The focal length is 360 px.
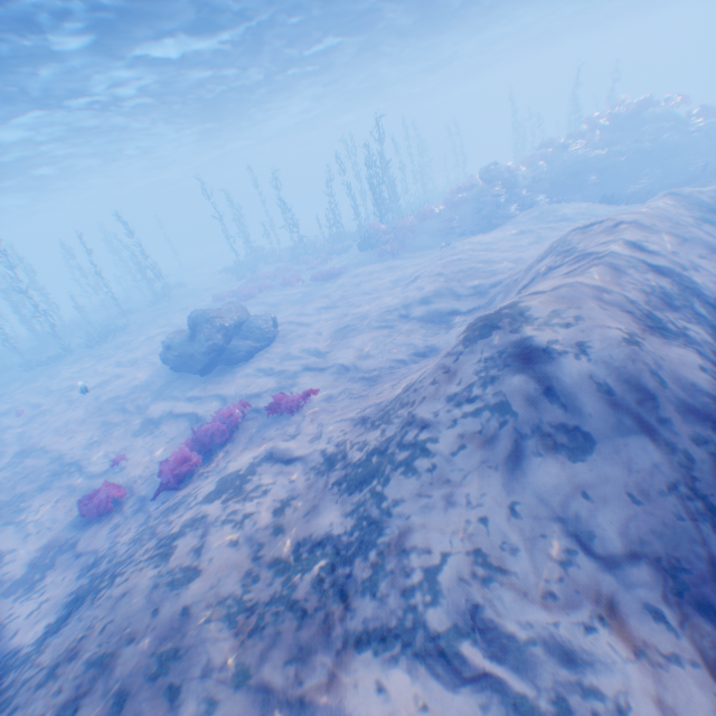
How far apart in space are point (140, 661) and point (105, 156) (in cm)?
4117

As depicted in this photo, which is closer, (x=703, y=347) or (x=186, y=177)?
(x=703, y=347)

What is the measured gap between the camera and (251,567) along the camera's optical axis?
482 centimetres

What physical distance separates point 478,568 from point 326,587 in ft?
5.72

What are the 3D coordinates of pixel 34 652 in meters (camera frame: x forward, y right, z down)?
(5.21, -4.71, 4.29)

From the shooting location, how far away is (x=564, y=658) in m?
3.14

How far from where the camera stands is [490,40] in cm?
3512

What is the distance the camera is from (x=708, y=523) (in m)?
3.71

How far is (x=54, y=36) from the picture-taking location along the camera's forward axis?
1288cm

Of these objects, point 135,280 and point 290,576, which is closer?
point 290,576

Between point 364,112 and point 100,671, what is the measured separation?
67.8 m

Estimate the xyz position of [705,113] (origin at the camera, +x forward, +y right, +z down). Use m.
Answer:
(22.05, 21.39, -15.05)

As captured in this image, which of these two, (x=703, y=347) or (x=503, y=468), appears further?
(x=703, y=347)

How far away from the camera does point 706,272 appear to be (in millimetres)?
6840

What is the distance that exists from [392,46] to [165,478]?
32666 millimetres

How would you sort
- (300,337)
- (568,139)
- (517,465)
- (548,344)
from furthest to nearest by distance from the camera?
(568,139)
(300,337)
(548,344)
(517,465)

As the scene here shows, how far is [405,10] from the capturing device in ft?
68.1

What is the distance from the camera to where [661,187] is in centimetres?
1989

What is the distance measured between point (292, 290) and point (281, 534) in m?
20.1

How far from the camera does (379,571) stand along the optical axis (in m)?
3.99

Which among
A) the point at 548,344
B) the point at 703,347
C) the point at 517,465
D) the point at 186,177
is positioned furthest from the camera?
the point at 186,177

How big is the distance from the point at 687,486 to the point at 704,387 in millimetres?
1480

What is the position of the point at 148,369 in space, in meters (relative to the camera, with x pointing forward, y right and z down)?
(17.88, -10.47, 0.59)
